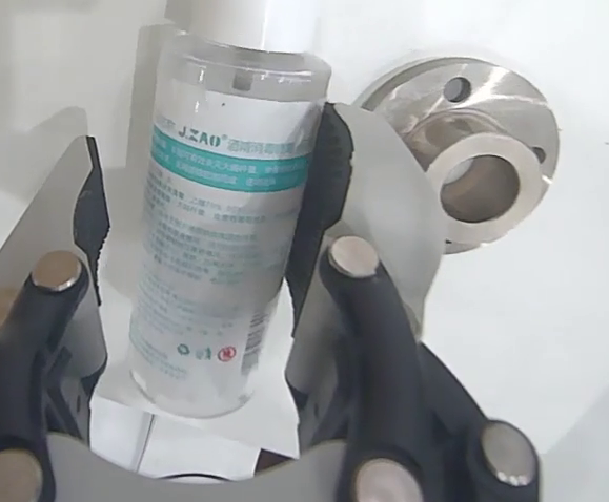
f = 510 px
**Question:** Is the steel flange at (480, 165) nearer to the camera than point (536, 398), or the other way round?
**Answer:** the steel flange at (480, 165)

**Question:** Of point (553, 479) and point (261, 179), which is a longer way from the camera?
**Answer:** point (553, 479)

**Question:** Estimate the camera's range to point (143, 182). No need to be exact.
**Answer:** 0.14 m

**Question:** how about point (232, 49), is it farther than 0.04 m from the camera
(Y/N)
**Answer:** Y

